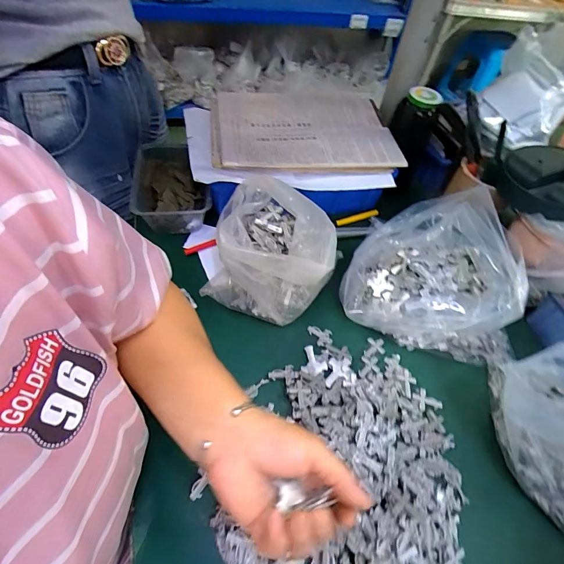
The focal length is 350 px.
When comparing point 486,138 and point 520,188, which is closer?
point 520,188

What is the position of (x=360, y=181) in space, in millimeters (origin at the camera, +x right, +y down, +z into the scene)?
(115, -149, 510)

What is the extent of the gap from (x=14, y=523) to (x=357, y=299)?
35.8 cm

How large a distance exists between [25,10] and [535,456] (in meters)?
0.724

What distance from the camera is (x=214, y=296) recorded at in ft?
1.541

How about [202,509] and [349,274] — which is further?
[349,274]

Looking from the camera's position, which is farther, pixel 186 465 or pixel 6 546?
pixel 186 465

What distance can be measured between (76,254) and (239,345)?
0.846 ft

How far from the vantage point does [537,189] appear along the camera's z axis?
1.667 feet

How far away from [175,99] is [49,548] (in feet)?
7.287

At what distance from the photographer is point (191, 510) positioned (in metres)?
0.328

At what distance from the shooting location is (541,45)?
56.7 centimetres

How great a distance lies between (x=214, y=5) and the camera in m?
1.837

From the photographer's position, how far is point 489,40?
2.122 m

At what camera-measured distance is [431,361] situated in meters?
0.444

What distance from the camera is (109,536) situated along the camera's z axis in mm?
251

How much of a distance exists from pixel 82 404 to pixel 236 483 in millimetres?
115

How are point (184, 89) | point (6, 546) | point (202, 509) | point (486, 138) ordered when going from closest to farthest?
point (6, 546), point (202, 509), point (486, 138), point (184, 89)

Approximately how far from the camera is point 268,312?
17.40 inches

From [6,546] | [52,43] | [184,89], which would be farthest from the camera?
[184,89]

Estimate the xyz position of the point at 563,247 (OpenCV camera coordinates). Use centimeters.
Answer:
(38.3, -4.6, 47.1)

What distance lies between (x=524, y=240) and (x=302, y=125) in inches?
14.85

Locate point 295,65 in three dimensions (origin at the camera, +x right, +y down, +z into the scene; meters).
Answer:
(0.078, -1.283, 2.050)
